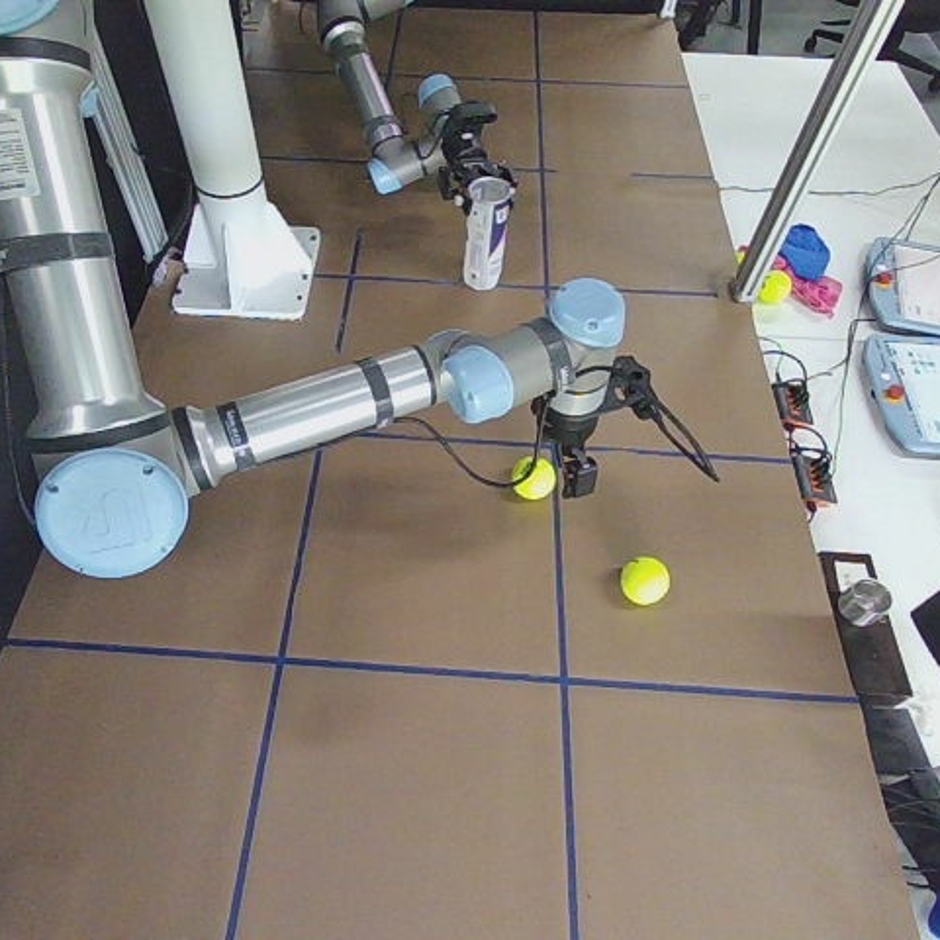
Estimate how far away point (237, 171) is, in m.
1.241
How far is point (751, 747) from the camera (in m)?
0.954
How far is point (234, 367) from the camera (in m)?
1.341
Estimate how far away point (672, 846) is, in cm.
88.7
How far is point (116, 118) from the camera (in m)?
1.209
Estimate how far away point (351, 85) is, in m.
1.527
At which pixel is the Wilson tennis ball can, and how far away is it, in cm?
(490, 196), 134.5 cm
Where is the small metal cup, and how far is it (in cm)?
(868, 602), 108.1 cm
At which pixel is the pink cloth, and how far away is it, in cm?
(823, 294), 157.7 cm
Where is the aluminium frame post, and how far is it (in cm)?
(870, 34), 102.0 cm
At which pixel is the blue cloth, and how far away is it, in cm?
(807, 253), 164.8 cm
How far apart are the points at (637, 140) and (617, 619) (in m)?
1.271
